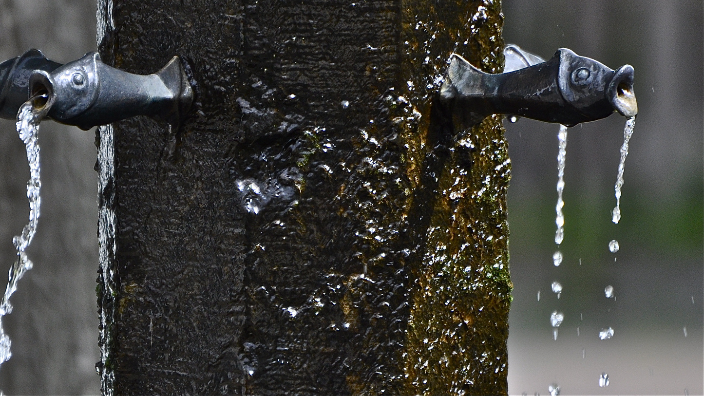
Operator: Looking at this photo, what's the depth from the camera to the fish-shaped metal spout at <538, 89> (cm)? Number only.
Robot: 112.1
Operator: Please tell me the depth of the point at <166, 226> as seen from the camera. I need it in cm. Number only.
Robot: 119.0
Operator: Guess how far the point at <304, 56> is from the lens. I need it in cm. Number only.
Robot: 115.1
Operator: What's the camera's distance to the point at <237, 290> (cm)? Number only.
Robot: 114.8
